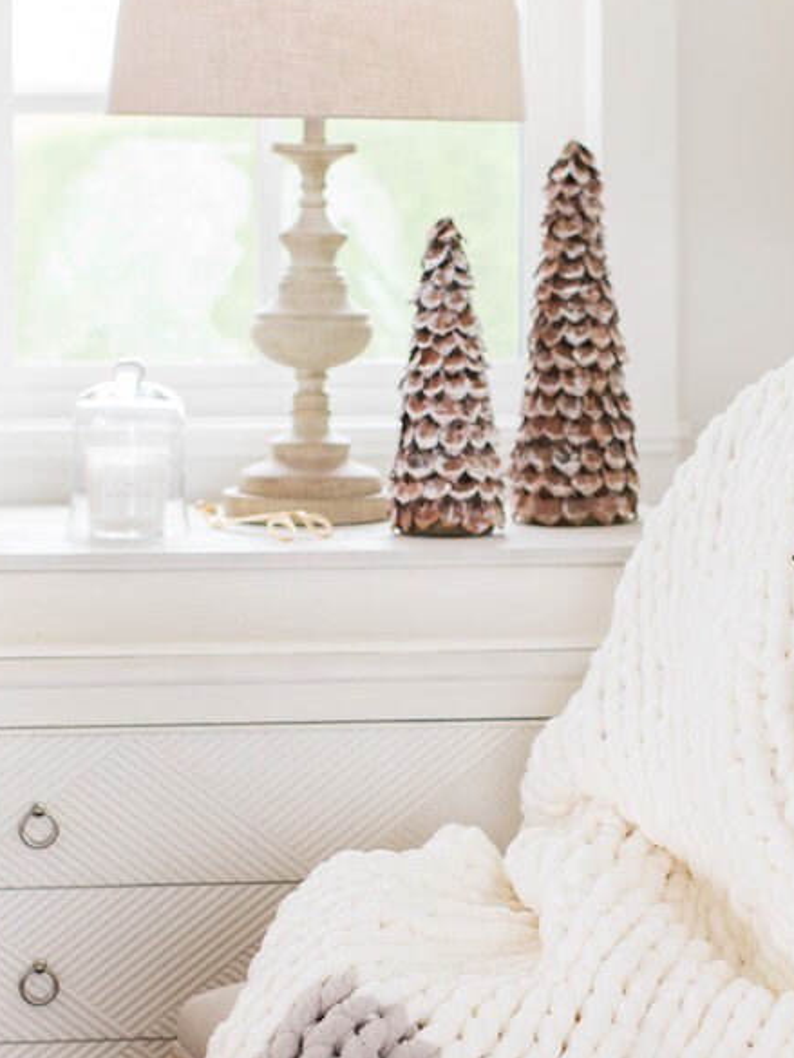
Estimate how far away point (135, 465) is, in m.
2.551
